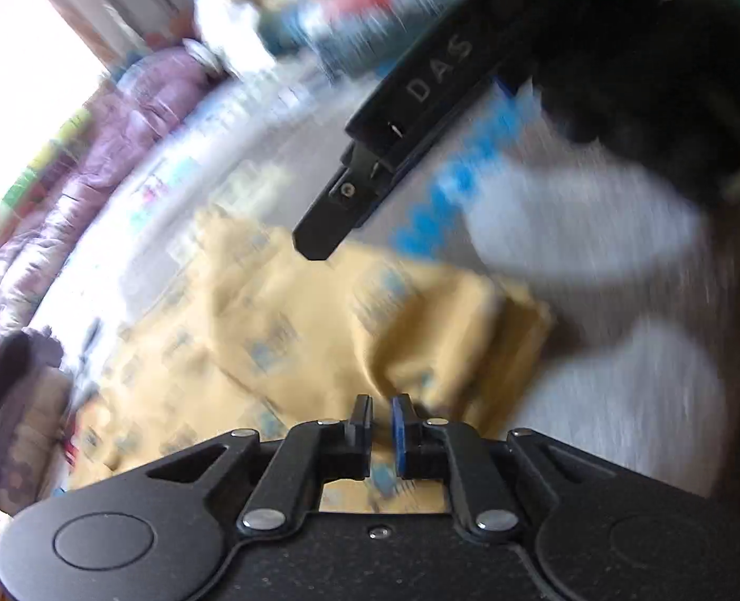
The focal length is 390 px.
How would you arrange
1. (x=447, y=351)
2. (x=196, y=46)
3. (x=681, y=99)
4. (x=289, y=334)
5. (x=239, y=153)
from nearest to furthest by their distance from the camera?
(x=681, y=99)
(x=447, y=351)
(x=289, y=334)
(x=239, y=153)
(x=196, y=46)

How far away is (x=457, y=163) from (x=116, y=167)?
1396 millimetres

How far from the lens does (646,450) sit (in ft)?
0.32

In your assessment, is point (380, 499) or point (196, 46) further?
point (196, 46)

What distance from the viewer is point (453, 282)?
17.8 cm

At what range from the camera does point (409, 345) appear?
0.563ft

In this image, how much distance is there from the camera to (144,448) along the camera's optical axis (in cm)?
22.2

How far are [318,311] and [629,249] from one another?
0.16 m

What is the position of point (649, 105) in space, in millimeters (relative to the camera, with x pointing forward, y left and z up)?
(98, -96, 69)

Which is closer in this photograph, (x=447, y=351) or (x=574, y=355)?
(x=574, y=355)

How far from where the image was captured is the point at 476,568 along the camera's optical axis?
49 millimetres

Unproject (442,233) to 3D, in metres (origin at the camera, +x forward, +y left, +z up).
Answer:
(0.207, -0.039, 0.036)

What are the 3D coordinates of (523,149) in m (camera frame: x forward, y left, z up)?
(0.215, -0.093, 0.093)

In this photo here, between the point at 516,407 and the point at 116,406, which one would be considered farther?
the point at 116,406

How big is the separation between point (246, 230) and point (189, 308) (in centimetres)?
8.0

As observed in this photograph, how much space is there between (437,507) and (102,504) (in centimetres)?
10.8

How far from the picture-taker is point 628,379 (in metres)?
0.12

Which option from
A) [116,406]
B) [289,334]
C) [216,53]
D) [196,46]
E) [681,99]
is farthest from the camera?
[196,46]

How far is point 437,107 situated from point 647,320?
0.359 feet

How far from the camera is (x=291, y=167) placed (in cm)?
37.8

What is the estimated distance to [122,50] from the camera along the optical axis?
122.6 centimetres

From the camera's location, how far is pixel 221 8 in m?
0.81

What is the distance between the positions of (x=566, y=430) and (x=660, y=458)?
0.04m
